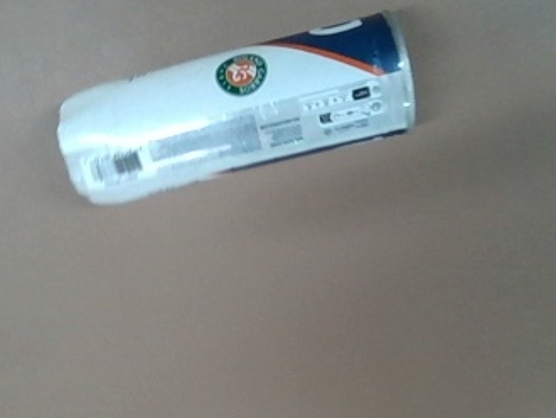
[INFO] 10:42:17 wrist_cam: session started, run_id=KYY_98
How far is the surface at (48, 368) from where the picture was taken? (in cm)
49.3
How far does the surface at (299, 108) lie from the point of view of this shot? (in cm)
38.3
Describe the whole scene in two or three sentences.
A cylindrical container lies on its side on a plain brownish surface. It is mostly white with dark blue and orange accents, a round green and orange logo, and a barcode. Nothing else is resting on the surface.
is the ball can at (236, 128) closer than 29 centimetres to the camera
no
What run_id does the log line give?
KYY_98
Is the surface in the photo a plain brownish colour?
Yes, it is
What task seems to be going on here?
Possibly getting ready to pick something up
